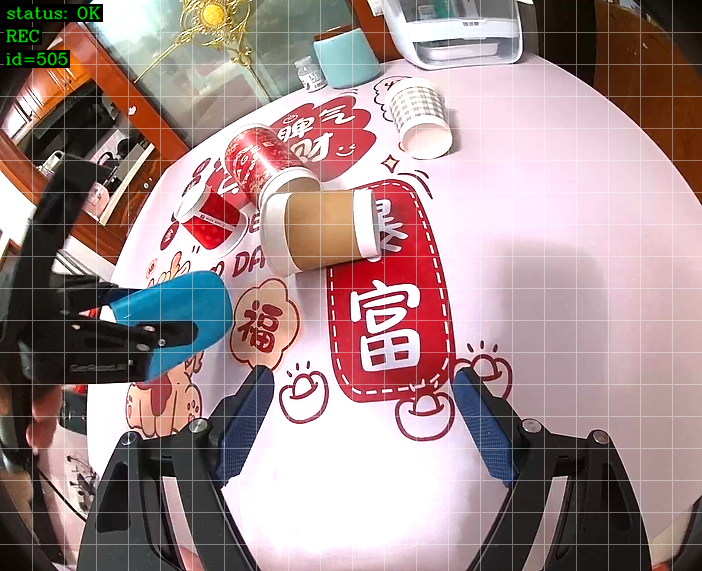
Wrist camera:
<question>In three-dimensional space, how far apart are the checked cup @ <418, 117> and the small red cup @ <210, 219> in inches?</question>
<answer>9.6 inches</answer>
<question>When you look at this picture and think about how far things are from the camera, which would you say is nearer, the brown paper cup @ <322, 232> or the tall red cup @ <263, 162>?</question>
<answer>the brown paper cup</answer>
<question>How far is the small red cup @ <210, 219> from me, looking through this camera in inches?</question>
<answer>10.1 inches</answer>
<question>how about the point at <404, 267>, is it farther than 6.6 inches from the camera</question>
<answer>yep</answer>
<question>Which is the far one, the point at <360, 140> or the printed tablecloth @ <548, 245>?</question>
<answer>the point at <360, 140></answer>
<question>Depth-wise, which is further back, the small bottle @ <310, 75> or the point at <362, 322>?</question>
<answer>the small bottle @ <310, 75></answer>
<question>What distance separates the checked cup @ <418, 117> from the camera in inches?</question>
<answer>8.4 inches</answer>
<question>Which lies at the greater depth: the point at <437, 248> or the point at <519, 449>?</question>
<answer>the point at <437, 248></answer>
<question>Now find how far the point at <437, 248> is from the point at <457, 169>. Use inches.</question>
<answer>4.1 inches</answer>
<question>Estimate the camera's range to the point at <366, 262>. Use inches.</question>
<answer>9.0 inches</answer>
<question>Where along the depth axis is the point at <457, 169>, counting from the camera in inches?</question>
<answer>9.5 inches</answer>
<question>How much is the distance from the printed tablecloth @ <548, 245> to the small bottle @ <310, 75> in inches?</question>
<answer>22.5 inches</answer>
